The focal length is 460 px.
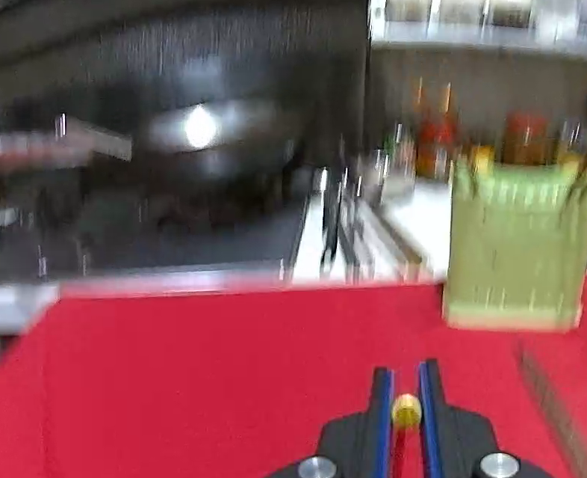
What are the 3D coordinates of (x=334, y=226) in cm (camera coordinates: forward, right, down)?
(67.3, 6.0, -1.8)

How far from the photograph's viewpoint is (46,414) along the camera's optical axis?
1.127 ft

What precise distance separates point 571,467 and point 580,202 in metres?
0.223

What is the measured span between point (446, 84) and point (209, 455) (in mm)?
771

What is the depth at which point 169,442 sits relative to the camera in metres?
0.311

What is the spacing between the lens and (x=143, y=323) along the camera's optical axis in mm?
467

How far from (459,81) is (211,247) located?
1.836ft

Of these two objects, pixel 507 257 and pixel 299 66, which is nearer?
pixel 507 257

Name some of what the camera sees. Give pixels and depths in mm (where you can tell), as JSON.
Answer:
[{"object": "cloth", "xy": [178, 402], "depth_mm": 351}, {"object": "wooden chopstick", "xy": [406, 411]}, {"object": "wok", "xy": [208, 155], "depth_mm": 579}]

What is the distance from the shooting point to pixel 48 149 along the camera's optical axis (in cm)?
49.3

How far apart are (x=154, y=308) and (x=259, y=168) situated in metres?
0.259

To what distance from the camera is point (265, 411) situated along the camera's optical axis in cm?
33.5

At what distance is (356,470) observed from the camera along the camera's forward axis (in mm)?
80

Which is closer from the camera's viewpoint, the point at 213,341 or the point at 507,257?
the point at 507,257

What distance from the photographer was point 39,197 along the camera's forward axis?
2.797 feet

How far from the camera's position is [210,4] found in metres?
0.785

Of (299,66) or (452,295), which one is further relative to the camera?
(299,66)

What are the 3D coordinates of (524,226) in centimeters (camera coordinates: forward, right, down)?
(36.1, 19.7, -1.3)
